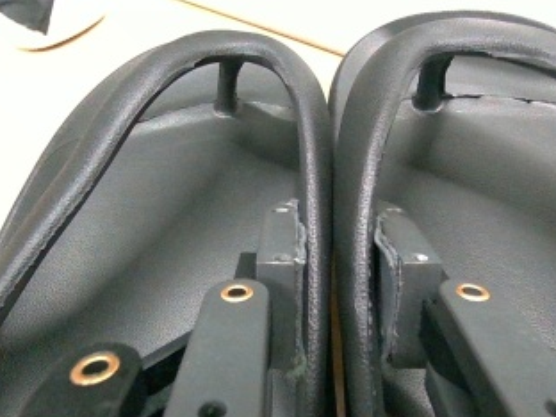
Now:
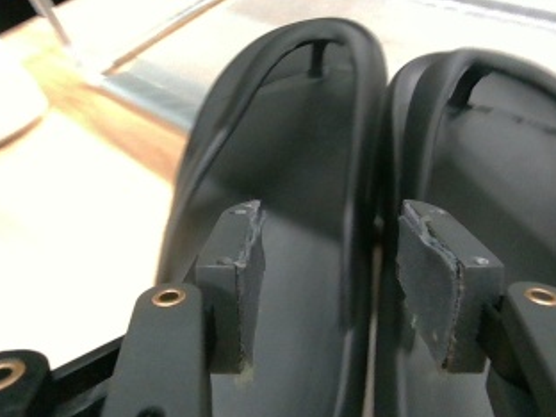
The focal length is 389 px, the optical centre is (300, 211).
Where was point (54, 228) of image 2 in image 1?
hidden
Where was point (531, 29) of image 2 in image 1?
out of view
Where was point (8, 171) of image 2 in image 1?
[80, 62]
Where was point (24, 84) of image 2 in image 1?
out of view
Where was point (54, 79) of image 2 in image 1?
out of view
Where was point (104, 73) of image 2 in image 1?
out of view
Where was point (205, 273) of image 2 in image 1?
on the gripper
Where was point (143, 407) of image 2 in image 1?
on the gripper
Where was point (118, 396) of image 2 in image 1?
on the gripper
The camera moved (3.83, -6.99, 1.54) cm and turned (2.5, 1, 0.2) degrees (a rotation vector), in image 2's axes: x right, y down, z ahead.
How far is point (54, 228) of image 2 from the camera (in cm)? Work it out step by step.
Match in image 1: hidden, so can't triangulate
Estimated depth ≈ 23.8 cm
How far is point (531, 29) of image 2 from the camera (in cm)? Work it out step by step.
Match in image 1: out of view, so can't triangulate
Estimated depth ≈ 30.8 cm
